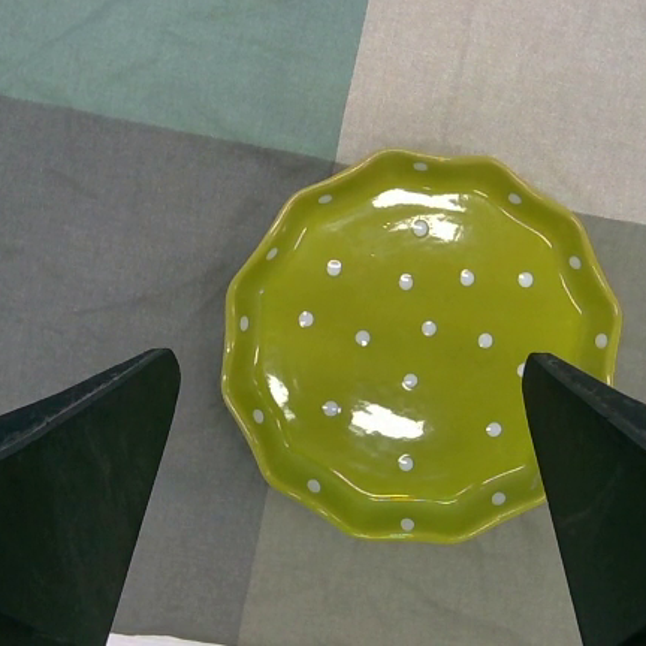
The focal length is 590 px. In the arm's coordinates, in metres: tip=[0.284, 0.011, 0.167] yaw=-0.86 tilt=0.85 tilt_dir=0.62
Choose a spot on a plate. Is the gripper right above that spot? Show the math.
Plate: at (423, 340)
Going straight down, the gripper lands at: (333, 321)
Error right in the picture ≈ 0.045 m
Error up in the picture ≈ -0.010 m
Picture right, in the arm's axes = (cos(yaw), sin(yaw)) = (cos(-0.86), sin(-0.86)) = (0.652, -0.758)
Picture up, in the arm's axes = (-sin(yaw), cos(yaw)) = (0.758, 0.652)
Move = error right × picture right + error up × picture up = 0.045 × (0.652, -0.758) + (-0.010) × (0.758, 0.652) = (0.022, -0.041) m
Goal = tip + move = (0.284, 0.011) + (0.022, -0.041) = (0.306, -0.030) m
Length of the move = √(0.022² + (-0.041)²) = 0.047 m
Lined up (within 0.02 m)? 0.047 ≥ 0.02, so no
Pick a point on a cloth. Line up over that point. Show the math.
Cloth: at (80, 228)
Going straight down, the gripper lands at: (333, 321)
Error right in the picture ≈ -0.122 m
Error up in the picture ≈ 0.045 m
Picture right, in the arm's axes = (cos(yaw), sin(yaw)) = (cos(-0.86), sin(-0.86)) = (0.652, -0.758)
Picture up, in the arm's axes = (-sin(yaw), cos(yaw)) = (0.758, 0.652)
Move = error right × picture right + error up × picture up = -0.122 × (0.652, -0.758) + 0.045 × (0.758, 0.652) = (-0.045, 0.122) m
Goal = tip + move = (0.284, 0.011) + (-0.045, 0.122) = (0.239, 0.133) m
Length of the move = √((-0.045)² + 0.122²) = 0.130 m
Lined up before the move (within 0.02 m)? 0.130 ≥ 0.02, so no
